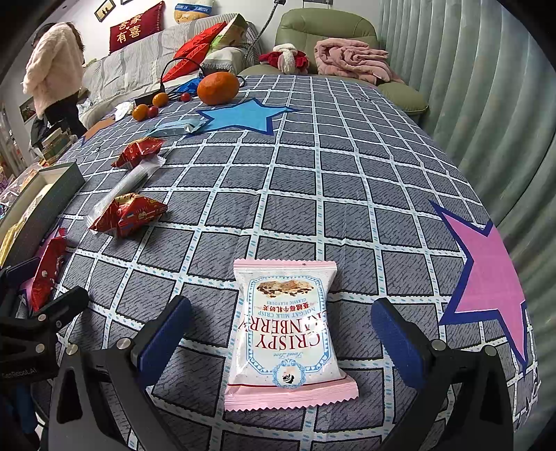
From the camera, how far is the checked tablecloth seen at (348, 194)? [cm]
16.5 centimeters.
From the camera, how far is pixel (117, 337)? [cm]
9.1 centimeters.
From the camera, how far is pixel (142, 152)? [cm]
17.5 centimeters.
From the camera, how far is pixel (332, 315)? [cm]
10.7 centimeters.
From the camera, how far is pixel (316, 155)? [cm]
20.2 centimeters.
From the camera, how far is pixel (444, 247)? [cm]
13.4 centimeters.
